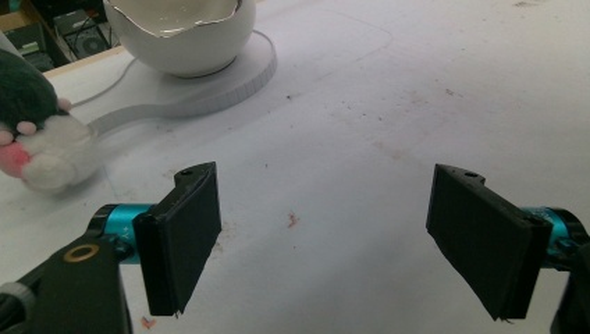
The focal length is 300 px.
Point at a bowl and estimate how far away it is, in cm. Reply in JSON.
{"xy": [185, 36], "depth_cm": 25.2}
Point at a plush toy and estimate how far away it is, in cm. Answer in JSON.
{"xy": [48, 142], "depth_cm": 20.7}
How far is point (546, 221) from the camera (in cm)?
6.5
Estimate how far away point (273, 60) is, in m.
0.327
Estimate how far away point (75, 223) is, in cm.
21.2
